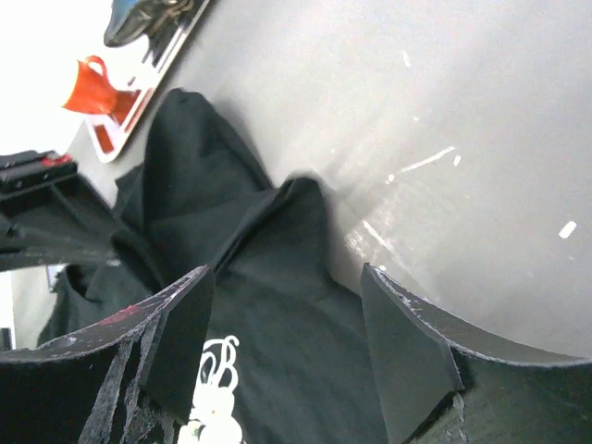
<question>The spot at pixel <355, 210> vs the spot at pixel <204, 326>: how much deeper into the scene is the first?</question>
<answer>Roughly 8.9 cm.</answer>
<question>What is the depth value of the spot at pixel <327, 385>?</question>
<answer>Close to 20.8 cm.</answer>
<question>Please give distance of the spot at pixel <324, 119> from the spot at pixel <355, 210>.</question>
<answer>Straight line: 7.3 cm.</answer>
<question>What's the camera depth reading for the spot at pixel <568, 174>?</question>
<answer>The spot at pixel <568, 174> sits about 16.0 cm away.</answer>
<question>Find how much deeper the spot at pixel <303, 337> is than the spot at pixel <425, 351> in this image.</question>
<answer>The spot at pixel <303, 337> sits 14.4 cm further back.</answer>
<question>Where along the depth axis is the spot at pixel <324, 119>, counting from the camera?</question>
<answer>25.4 cm, roughly.</answer>
